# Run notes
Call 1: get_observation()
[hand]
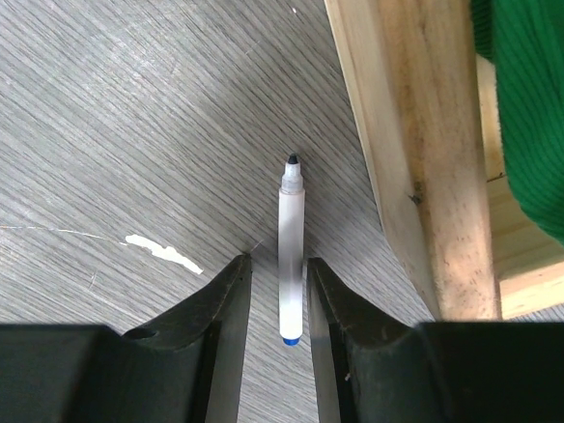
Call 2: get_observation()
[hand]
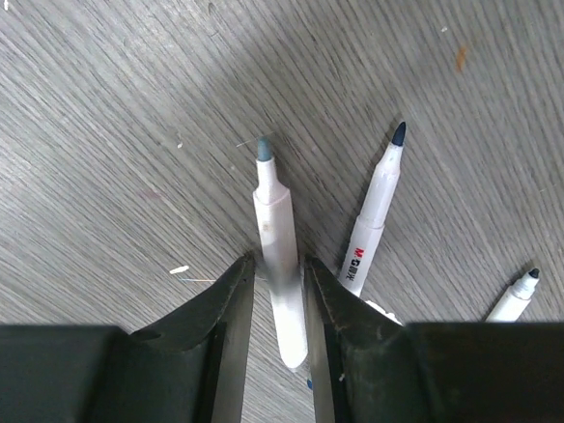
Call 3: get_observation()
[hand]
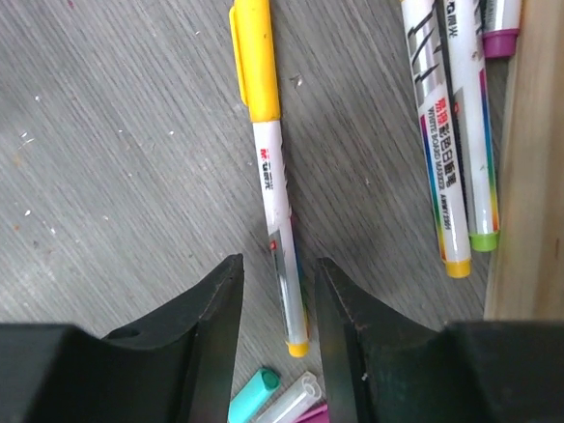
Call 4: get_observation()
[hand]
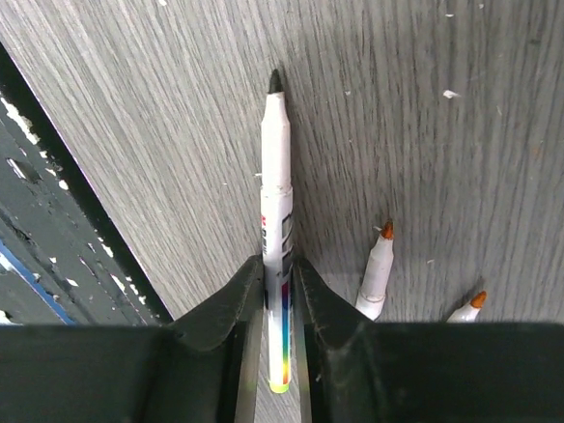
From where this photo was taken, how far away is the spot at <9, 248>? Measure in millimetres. It's 183 mm away.
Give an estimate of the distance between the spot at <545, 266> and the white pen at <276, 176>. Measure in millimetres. Best guess: 94 mm.
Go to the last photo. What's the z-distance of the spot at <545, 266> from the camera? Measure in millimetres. Its depth is about 125 mm.
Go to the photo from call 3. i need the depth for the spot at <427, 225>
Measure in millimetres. Maybe 148 mm.
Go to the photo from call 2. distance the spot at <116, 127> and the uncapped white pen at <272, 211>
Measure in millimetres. Looks like 56 mm.
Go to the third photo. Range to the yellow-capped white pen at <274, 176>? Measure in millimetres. It's about 140 mm away.
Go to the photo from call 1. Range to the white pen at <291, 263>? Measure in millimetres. Close to 147 mm.
